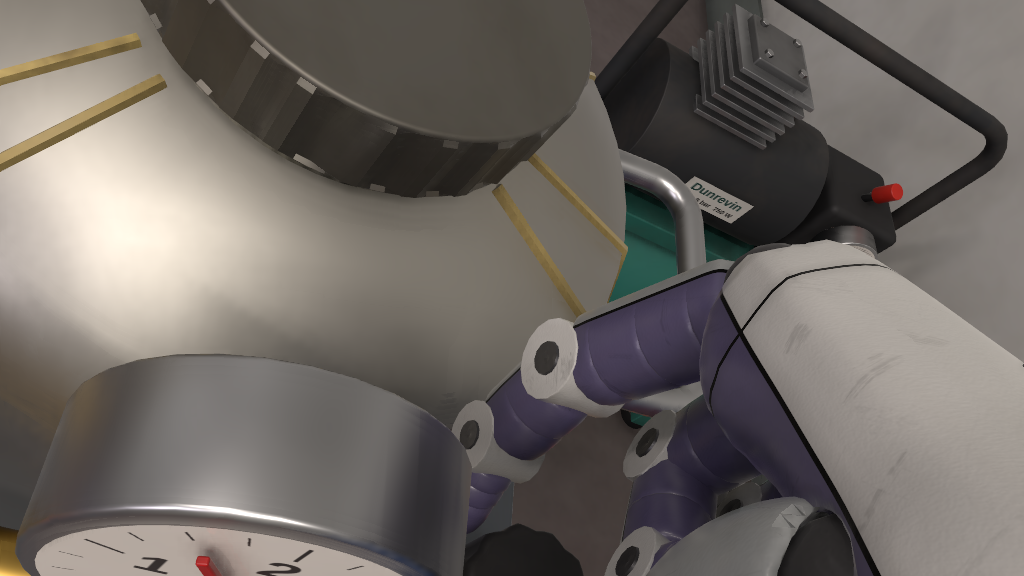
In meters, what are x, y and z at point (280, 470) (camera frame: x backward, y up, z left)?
(-0.112, -0.022, 0.028)

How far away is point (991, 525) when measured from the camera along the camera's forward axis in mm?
78

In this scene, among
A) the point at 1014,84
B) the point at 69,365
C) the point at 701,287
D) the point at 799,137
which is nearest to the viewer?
the point at 701,287

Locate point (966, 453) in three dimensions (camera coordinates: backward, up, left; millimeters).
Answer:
(-86, -15, -42)

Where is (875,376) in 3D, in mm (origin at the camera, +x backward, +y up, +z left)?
(-101, -10, -39)

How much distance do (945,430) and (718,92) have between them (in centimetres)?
71.1

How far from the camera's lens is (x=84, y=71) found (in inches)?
7.29

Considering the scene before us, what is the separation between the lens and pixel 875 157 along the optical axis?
1.213 m

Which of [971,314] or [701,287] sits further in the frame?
[971,314]

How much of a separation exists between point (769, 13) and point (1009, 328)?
78.1 cm

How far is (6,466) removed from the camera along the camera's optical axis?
0.676 ft

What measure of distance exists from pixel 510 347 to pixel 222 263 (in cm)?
7.0

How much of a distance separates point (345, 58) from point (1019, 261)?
38.39 inches

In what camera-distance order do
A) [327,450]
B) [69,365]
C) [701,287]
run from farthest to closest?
[69,365] → [701,287] → [327,450]

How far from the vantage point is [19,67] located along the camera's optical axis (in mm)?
180

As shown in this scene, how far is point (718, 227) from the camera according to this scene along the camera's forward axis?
2.908 ft

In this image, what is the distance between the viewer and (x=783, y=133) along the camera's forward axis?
79.7 centimetres

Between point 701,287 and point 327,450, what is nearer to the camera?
point 327,450

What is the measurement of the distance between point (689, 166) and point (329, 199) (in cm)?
64.4

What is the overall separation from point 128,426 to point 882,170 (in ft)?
3.971

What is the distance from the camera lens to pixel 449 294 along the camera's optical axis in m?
0.212

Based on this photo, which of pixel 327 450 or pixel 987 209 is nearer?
pixel 327 450

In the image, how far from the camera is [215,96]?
18.3 cm
